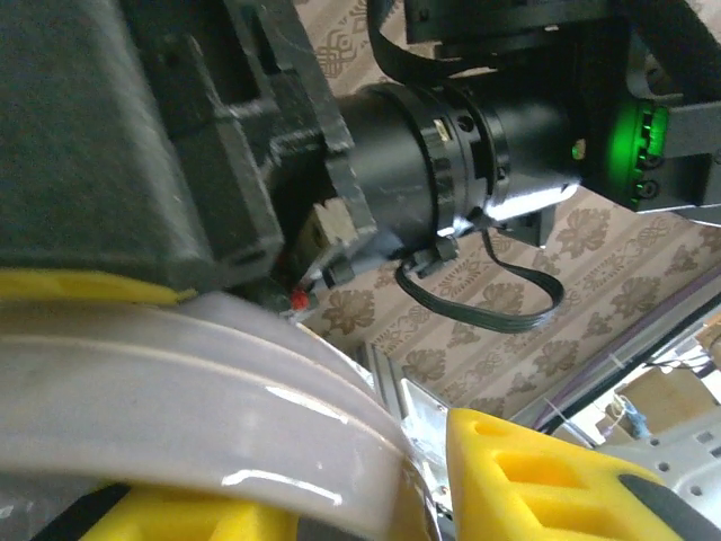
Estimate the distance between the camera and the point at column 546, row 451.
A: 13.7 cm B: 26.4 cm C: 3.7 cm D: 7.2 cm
D

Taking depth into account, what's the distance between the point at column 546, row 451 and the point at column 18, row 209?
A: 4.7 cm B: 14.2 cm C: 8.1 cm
C

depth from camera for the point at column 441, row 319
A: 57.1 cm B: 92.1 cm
A

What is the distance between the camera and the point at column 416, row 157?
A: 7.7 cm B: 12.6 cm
B

